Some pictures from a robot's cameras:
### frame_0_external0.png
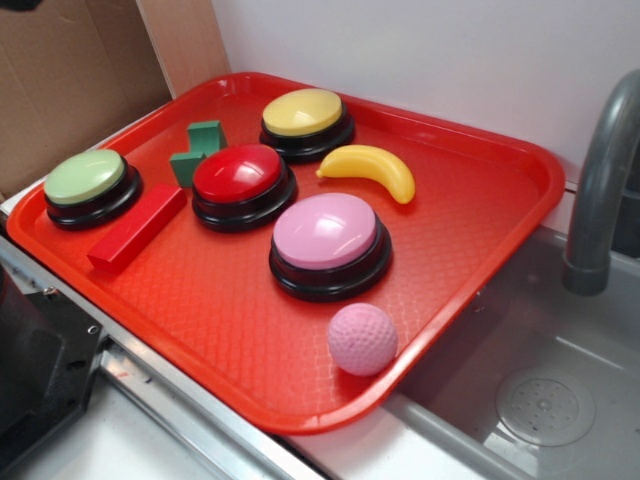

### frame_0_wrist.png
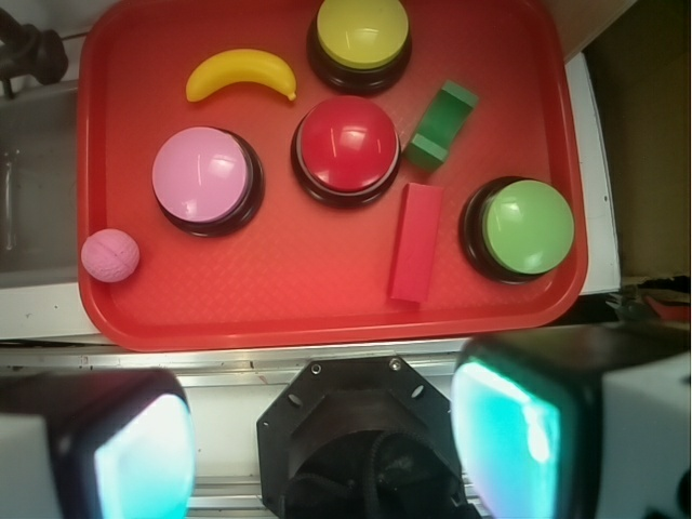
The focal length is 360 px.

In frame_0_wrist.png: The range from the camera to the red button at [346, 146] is 0.258 m.
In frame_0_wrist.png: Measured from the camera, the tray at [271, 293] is 0.290 m away.
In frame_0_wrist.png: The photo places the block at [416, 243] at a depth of 0.280 m.
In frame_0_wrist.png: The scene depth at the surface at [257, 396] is 0.289 m.
